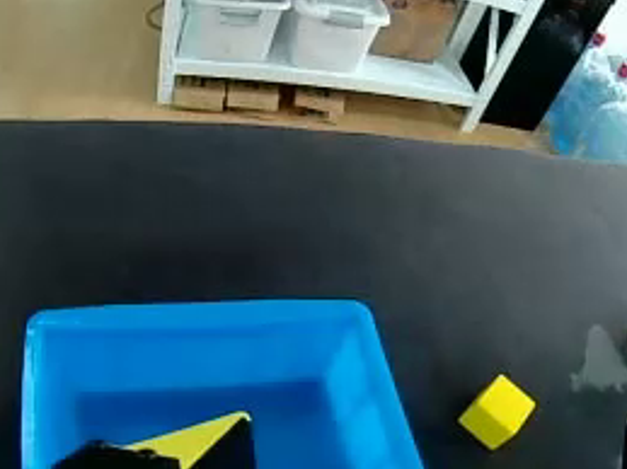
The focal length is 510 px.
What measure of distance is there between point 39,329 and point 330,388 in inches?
6.46

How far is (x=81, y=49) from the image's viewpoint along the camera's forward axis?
5.452ft

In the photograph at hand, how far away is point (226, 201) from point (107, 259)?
99mm

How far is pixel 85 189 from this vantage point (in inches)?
13.83

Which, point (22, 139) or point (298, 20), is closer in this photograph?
point (22, 139)

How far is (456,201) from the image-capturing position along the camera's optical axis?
0.431 meters

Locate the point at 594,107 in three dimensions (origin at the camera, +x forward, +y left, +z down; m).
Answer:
(1.630, -1.013, -0.482)

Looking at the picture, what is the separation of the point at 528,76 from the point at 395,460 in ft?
5.887

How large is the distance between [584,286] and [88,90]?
5.229ft

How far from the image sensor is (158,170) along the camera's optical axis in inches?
14.92

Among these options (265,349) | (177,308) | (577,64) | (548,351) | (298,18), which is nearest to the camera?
(177,308)

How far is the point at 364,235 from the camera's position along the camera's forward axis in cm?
38.2

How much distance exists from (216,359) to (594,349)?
28.8 centimetres

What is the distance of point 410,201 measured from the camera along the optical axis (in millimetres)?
418

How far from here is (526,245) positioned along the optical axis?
415 millimetres

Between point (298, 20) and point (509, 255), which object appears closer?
point (509, 255)

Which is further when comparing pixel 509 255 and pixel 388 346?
pixel 509 255

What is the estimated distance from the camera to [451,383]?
0.313m

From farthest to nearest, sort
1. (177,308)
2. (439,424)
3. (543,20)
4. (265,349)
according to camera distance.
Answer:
(543,20) > (439,424) > (265,349) > (177,308)

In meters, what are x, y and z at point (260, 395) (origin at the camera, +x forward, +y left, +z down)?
(0.280, 0.033, 0.090)

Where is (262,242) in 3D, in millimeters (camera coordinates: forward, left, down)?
(357, 36, 6)

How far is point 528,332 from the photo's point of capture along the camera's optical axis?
35.2 cm

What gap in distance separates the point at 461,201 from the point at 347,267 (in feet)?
0.452
